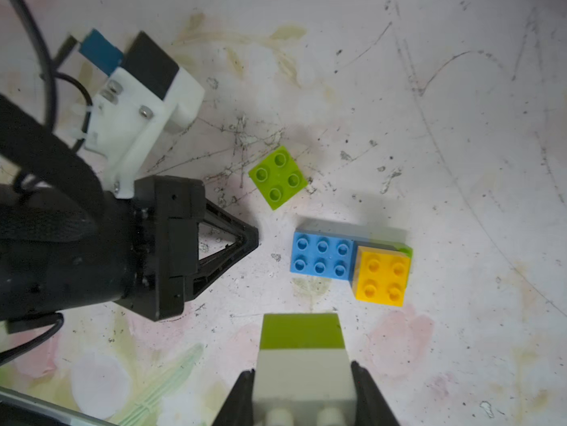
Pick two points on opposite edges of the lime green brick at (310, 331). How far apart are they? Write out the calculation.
Physical size ≈ 3.1 cm
Opposite edges: (261, 332), (341, 331)
Apparent size = √((341 − 261)² + (332 − 331)²) = 80 px
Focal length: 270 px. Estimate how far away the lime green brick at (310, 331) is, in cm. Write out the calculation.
Depth = focal length × physical size ÷ apparent size = 270 × 3.1 ÷ 80 = 10.5 cm
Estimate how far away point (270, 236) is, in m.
0.237
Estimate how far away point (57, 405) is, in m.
0.268
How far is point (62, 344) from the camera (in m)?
0.258
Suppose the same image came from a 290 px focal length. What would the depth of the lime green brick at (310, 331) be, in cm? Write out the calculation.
Depth = focal length × physical size ÷ apparent size = 290 × 3.1 ÷ 80 = 11.2 cm
